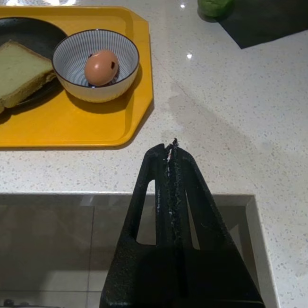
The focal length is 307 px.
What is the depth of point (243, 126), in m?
0.412
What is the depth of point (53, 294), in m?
1.115
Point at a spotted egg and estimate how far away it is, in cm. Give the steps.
Pixel: (101, 67)
Edge pixels: (84, 71), (119, 64)
Apparent size = √((119 − 84)² + (71 − 64)²) = 36 px
Actual size ≈ 4.8 cm
Depth = focal length × actual size ÷ apparent size = 307 × 4.8 ÷ 36 = 40.9 cm
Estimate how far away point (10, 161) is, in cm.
38.7
